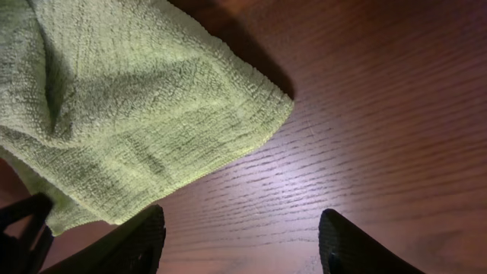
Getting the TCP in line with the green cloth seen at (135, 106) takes 67mm left and 24mm up.
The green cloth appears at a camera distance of 155mm.
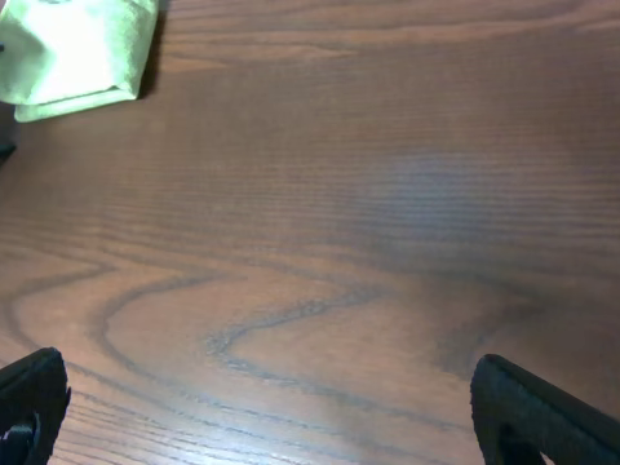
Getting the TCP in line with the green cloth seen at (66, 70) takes 173mm left and 48mm up.
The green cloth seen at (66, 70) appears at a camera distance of 359mm.
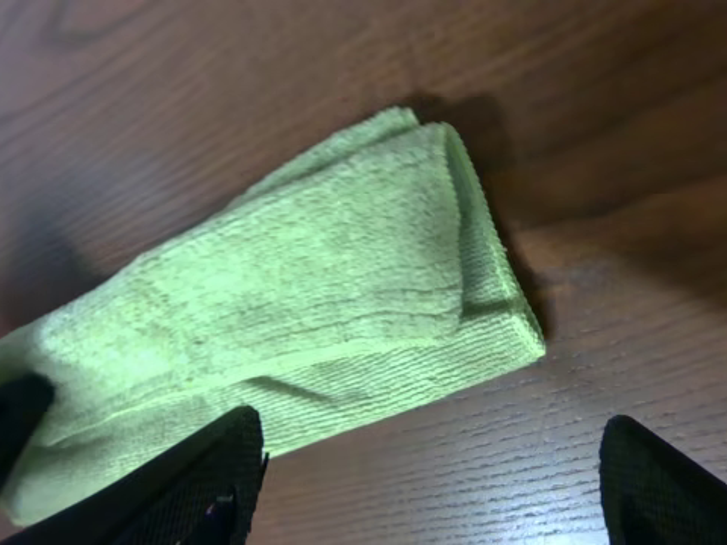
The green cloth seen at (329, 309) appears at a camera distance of 177mm.
